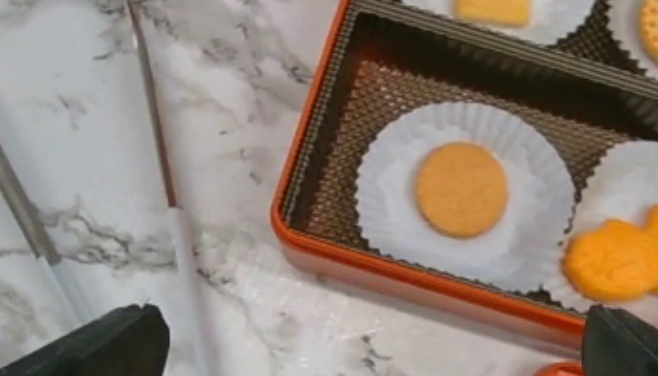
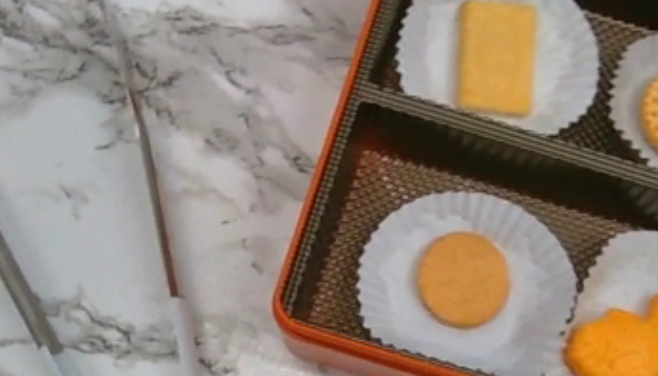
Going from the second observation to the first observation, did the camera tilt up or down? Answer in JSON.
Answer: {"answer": "down"}
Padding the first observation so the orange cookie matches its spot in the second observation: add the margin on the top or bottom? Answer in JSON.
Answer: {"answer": "top"}
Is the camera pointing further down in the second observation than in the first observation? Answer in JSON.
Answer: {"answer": "no"}
